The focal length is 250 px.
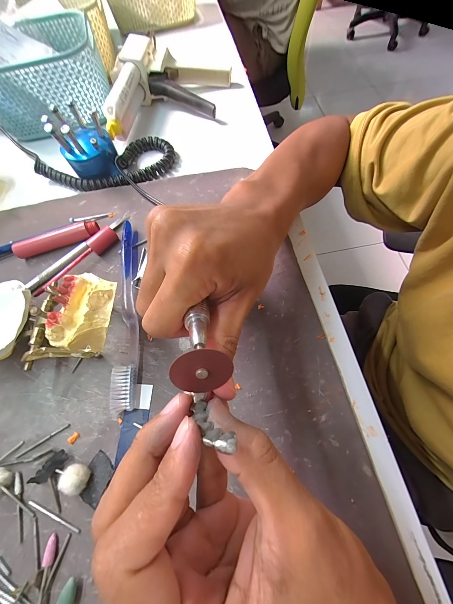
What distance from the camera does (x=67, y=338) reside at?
6.37 inches

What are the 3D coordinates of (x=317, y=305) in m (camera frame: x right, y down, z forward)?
(0.086, 0.003, 0.232)

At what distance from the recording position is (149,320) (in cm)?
12.9

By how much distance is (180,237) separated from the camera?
0.123 metres

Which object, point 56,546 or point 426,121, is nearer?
point 56,546

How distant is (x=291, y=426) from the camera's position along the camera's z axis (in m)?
0.191

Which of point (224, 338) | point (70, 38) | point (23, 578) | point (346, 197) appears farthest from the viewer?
point (70, 38)

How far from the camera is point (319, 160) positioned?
9.68 inches

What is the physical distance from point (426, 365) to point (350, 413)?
120 mm

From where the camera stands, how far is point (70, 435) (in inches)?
7.76

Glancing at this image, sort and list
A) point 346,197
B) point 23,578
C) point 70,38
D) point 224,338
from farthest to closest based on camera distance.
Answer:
1. point 70,38
2. point 346,197
3. point 23,578
4. point 224,338

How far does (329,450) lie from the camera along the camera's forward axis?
0.183 meters

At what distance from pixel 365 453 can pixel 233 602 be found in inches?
5.58

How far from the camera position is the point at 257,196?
185 mm

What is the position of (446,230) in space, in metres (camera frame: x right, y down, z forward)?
(0.210, -0.068, 0.235)

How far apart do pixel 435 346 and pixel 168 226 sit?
26.9 centimetres

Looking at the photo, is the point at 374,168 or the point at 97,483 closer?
the point at 97,483

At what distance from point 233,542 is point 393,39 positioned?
2.385m

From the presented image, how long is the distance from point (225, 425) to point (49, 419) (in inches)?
7.27

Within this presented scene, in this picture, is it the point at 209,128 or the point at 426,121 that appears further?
the point at 209,128

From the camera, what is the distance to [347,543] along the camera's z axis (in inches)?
3.76

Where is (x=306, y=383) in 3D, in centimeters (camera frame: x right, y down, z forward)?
(6.6, 6.7, 20.3)

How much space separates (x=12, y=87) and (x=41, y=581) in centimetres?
47.9
